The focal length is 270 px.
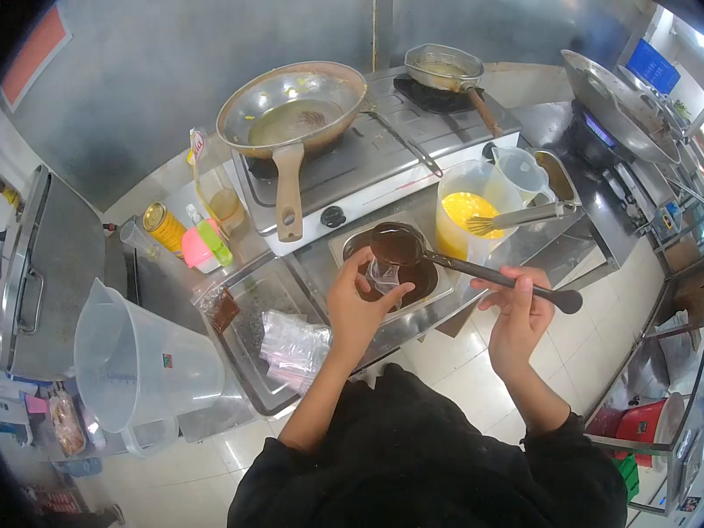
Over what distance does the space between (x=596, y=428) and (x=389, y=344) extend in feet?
5.58

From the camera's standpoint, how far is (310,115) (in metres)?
0.53

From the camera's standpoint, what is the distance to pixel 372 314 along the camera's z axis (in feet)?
1.04

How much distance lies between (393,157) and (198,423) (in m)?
0.70

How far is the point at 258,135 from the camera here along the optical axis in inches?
21.03

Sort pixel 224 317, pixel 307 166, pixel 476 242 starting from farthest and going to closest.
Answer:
pixel 224 317, pixel 307 166, pixel 476 242

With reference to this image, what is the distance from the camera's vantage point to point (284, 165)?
375 millimetres

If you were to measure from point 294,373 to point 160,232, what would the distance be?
41.0 centimetres

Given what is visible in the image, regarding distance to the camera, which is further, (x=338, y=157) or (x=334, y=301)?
(x=338, y=157)

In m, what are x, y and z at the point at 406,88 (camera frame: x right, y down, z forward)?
(0.137, -0.471, 0.601)

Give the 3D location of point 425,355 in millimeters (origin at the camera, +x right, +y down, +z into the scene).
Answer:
(328, 415, 1147)

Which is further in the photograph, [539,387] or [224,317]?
[224,317]

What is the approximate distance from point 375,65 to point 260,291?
0.84 m

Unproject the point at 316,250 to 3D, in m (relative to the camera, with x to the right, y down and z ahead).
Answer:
(-0.081, -0.032, 0.619)

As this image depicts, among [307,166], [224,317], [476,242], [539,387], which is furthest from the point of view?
[224,317]

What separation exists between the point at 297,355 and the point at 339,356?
0.18m

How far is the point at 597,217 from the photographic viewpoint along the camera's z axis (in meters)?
0.59

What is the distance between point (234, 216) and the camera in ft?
1.95

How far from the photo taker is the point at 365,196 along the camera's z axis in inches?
20.88

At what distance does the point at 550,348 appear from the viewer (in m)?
1.21

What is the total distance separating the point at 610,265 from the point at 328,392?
86.3 centimetres

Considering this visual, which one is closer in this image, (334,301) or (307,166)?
(334,301)

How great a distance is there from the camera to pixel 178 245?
55.0 cm
